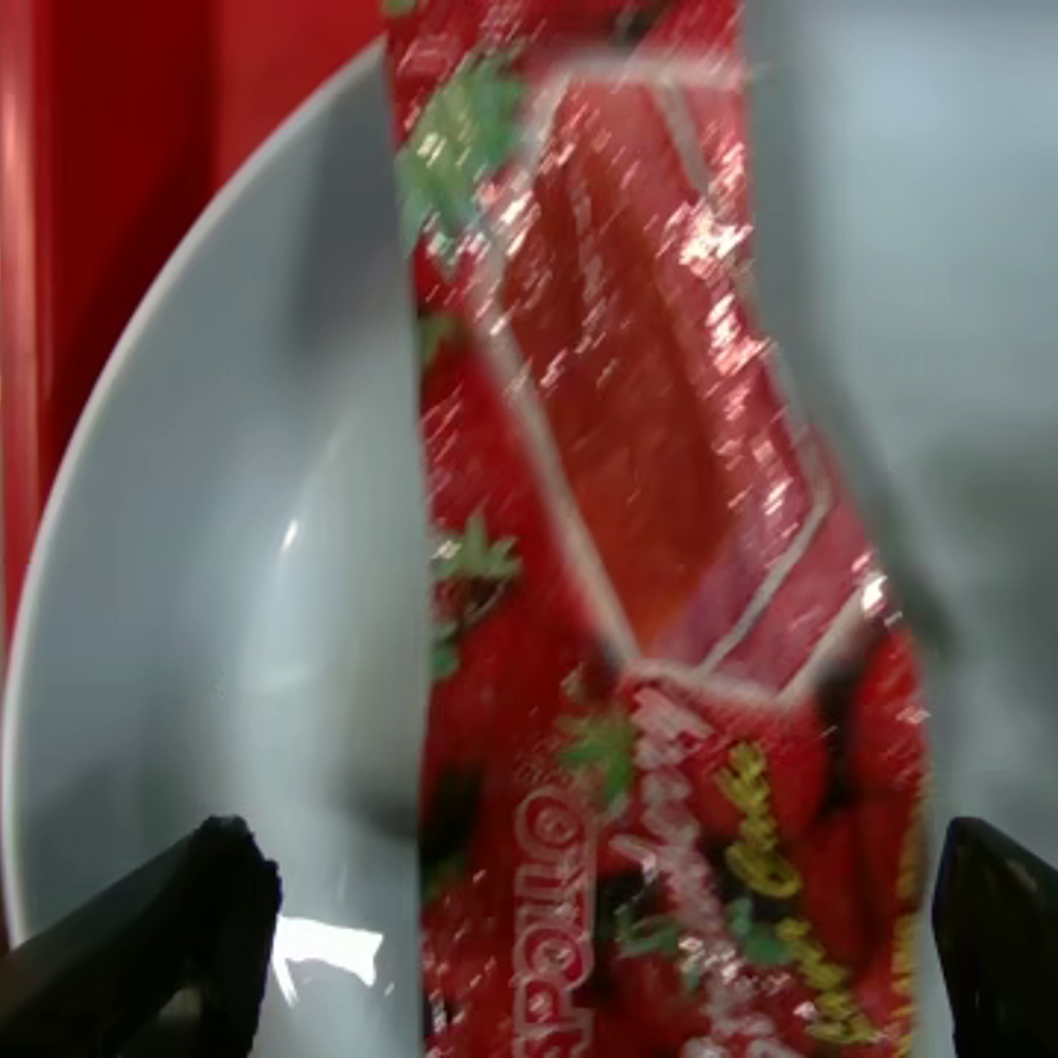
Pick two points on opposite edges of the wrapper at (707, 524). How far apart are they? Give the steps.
Physical span ≈ 4.0 cm
Edge pixels: (435, 535), (855, 519)
Span in the image = sqrt((855 - 435)^2 + (535 - 519)^2) = 420 px
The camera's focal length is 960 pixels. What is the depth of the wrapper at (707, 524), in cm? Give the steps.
Distance = focal length * physical span / span in the image = 960 * 4.0 / 420 = 9.1 cm
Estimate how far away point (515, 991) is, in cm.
10.0
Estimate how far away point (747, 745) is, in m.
0.094
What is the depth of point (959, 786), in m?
0.114
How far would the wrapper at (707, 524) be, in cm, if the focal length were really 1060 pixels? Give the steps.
Distance = focal length * physical span / span in the image = 1060 * 4.0 / 420 = 10.1 cm
